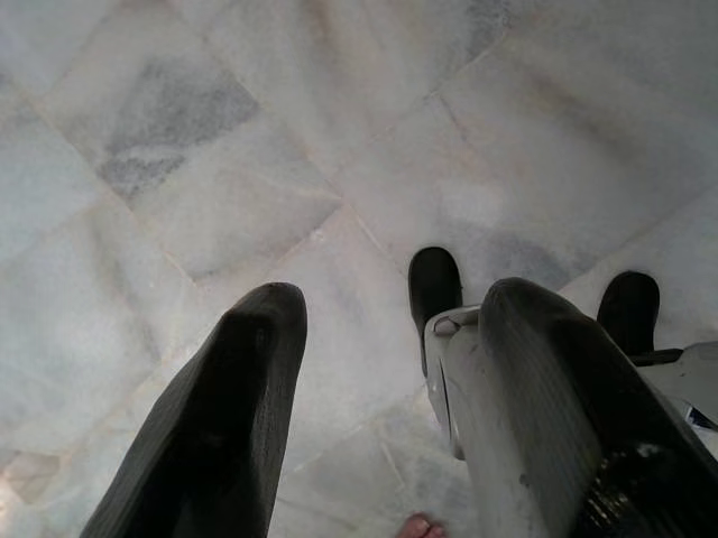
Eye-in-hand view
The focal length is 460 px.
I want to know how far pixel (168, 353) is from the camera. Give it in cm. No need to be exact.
70 cm
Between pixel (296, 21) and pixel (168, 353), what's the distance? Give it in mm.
528 mm
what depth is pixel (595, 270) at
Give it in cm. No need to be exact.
63 cm
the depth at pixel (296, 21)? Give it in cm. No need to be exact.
65 cm
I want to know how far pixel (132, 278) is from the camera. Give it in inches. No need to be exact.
28 in
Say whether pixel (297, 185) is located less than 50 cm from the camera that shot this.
nope
